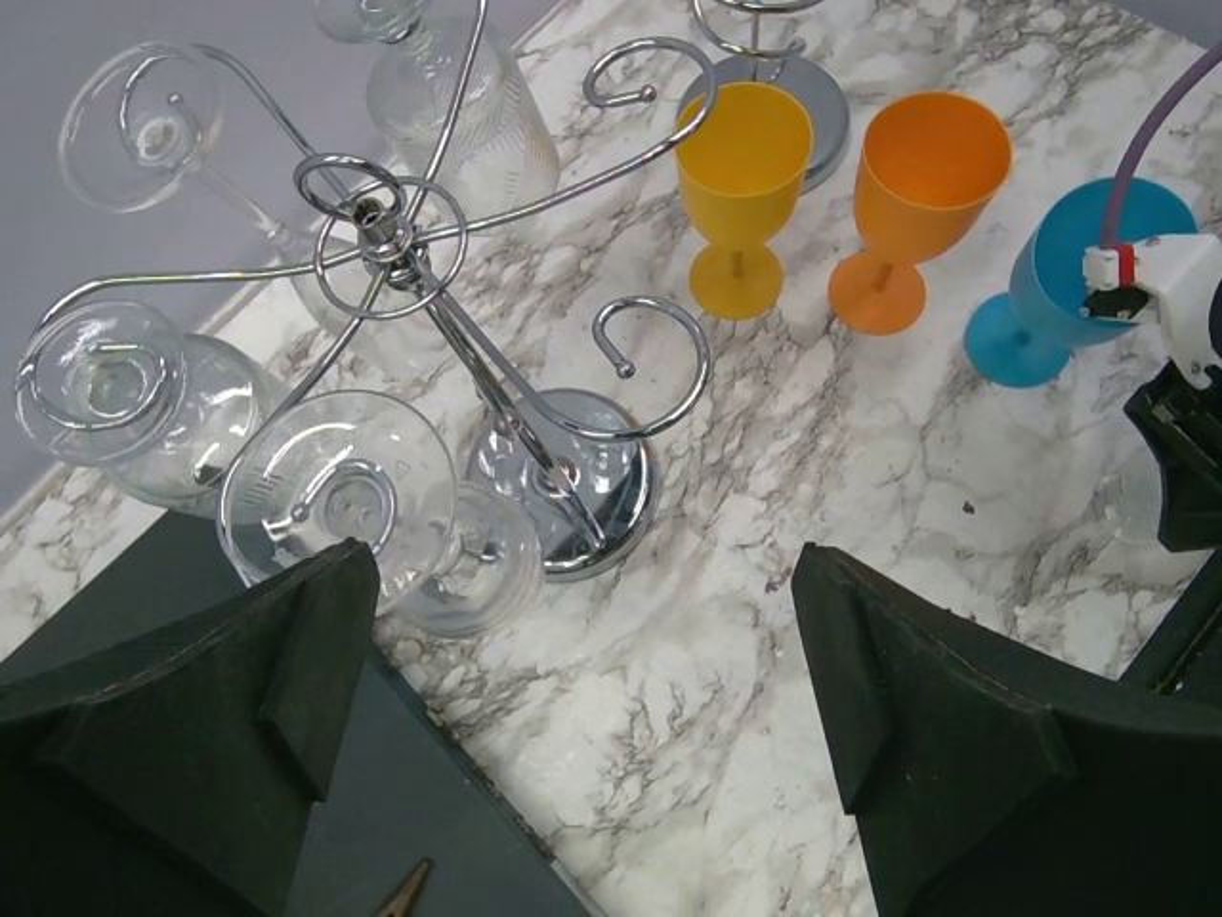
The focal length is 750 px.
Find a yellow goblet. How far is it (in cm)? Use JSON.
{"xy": [745, 161], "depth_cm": 49.1}
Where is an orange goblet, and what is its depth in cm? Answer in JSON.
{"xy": [936, 153], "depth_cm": 47.1}
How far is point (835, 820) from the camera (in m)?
0.483
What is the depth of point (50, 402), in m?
0.238
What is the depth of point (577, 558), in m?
0.537
